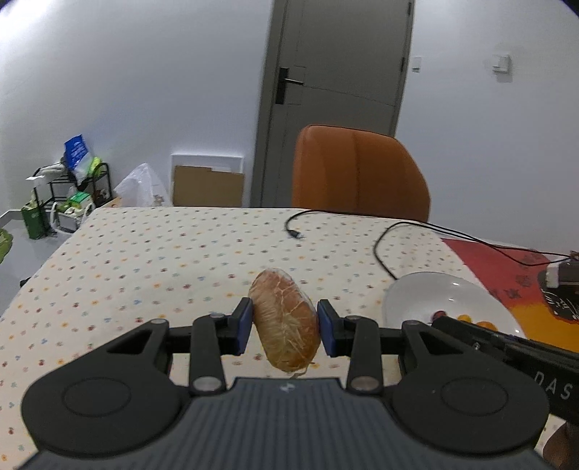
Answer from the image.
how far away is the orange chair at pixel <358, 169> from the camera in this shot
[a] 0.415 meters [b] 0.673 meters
b
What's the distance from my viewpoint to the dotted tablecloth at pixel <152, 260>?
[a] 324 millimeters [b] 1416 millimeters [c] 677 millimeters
a
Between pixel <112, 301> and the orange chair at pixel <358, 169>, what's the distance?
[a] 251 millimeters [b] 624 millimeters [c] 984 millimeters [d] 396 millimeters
b
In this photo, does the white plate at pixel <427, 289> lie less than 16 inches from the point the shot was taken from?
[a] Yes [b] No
a
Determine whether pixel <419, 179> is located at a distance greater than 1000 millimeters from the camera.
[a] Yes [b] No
b
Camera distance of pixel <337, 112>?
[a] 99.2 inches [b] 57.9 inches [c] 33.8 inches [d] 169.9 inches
b
